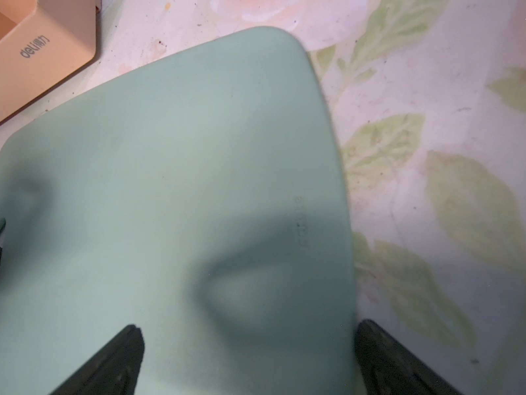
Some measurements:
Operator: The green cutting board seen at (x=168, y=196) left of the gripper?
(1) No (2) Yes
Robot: (2) Yes
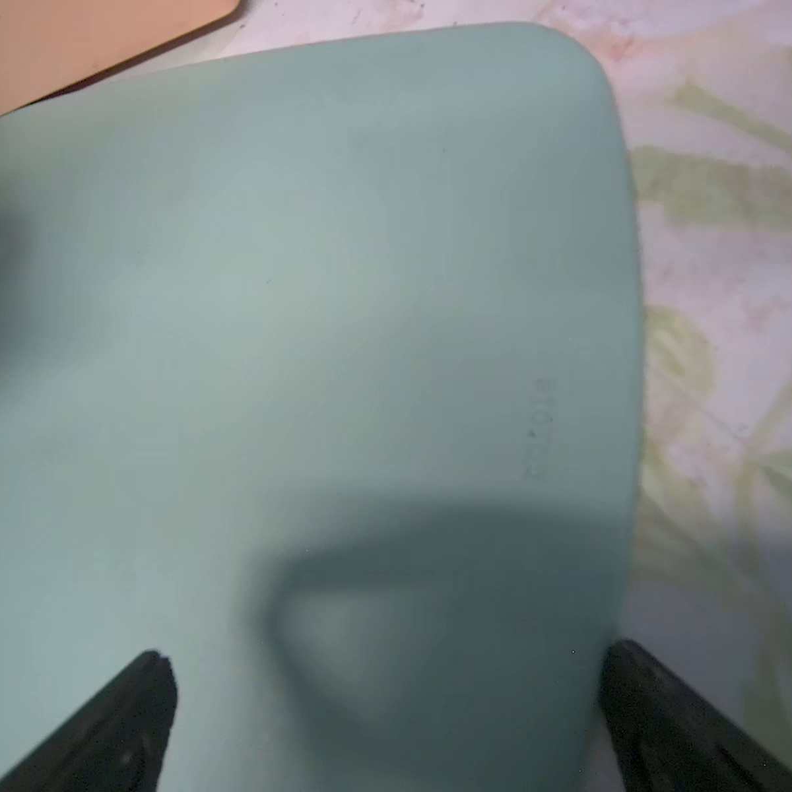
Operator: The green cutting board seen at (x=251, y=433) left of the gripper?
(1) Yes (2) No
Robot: (1) Yes
